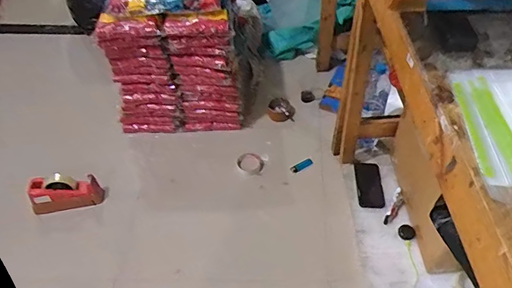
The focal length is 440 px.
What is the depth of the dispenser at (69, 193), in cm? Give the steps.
Edges: (30, 202), (104, 189)
Real size ≈ 23.2 cm
Apparent size = √((104 - 30)² + (202 - 189)²) = 75 px
Distance = focal length · real size / apparent size = 440 · 23.2 / 75 = 136.1 cm
